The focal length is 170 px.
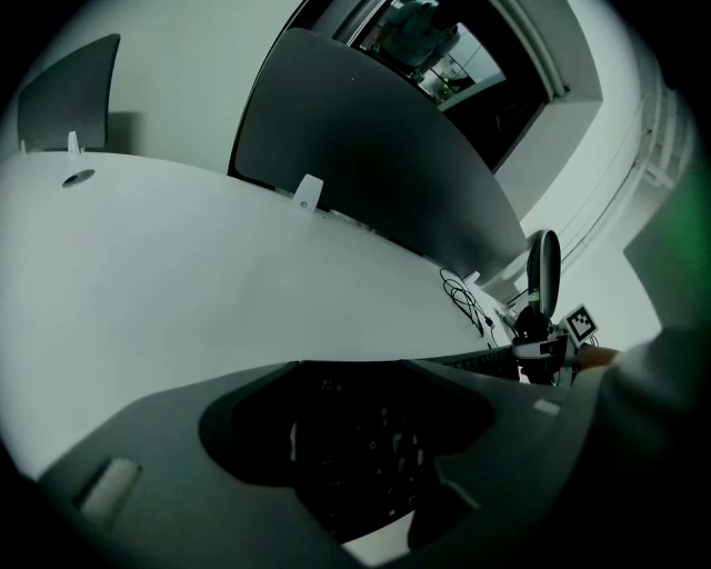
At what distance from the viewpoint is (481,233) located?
0.370 meters

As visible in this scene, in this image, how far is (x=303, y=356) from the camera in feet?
0.426

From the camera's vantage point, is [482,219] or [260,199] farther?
[482,219]

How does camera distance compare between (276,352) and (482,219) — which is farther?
(482,219)

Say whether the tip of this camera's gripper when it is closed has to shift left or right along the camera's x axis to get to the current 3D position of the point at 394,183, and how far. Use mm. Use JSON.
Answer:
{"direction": "right", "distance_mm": 69}

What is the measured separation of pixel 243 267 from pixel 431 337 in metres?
0.263

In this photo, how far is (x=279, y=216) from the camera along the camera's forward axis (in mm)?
236

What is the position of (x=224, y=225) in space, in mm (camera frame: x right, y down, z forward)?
(-156, -69, 171)

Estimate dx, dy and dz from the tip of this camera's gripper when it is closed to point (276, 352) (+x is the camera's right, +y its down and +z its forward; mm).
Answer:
(-69, 4, 10)

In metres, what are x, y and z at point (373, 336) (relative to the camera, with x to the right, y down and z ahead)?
(0.024, 0.062, 0.181)

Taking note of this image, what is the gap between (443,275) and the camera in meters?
0.445

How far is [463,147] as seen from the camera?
216 millimetres

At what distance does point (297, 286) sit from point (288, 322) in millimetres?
44

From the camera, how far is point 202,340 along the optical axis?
9.5cm

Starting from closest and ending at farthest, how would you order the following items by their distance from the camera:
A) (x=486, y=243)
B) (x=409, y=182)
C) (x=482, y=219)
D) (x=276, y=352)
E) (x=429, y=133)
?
(x=276, y=352), (x=429, y=133), (x=409, y=182), (x=482, y=219), (x=486, y=243)

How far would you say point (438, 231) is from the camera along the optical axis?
36.3 cm

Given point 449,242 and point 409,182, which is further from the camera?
point 449,242

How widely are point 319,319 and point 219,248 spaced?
0.132m

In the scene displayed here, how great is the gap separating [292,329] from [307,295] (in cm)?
4.3

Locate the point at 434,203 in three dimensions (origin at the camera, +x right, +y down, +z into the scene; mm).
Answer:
(170, -159, 307)

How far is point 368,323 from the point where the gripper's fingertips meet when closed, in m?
0.079

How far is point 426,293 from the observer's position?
31.1 centimetres

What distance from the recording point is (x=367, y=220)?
12.97 inches

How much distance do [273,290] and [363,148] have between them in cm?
24.9

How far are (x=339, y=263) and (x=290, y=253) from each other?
0.227ft

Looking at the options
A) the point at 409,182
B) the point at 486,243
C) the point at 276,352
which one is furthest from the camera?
the point at 486,243

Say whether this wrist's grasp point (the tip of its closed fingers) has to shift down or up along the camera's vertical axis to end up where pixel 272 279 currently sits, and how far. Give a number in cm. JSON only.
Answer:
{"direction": "up", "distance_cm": 5.5}
